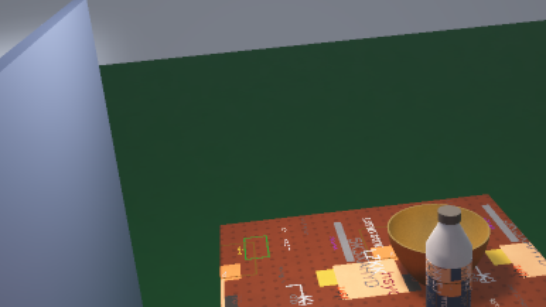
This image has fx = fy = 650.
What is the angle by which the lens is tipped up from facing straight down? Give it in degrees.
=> approximately 67°
